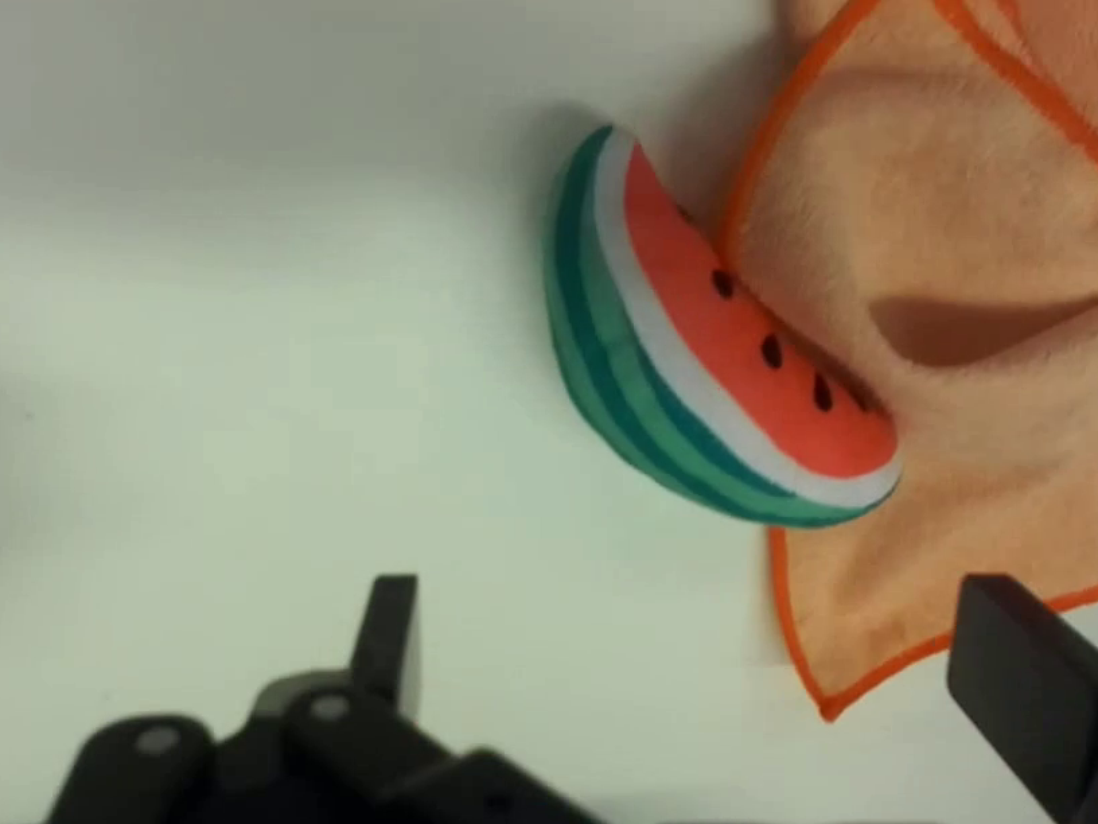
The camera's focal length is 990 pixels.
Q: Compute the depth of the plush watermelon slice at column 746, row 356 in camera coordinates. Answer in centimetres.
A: About 23.8 centimetres from the camera.
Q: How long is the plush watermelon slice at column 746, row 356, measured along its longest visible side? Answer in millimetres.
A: 106 millimetres, roughly.
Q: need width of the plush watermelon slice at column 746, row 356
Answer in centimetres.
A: I'd say 5.2 centimetres.
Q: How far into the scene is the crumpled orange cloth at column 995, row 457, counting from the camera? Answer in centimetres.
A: Around 28.5 centimetres.
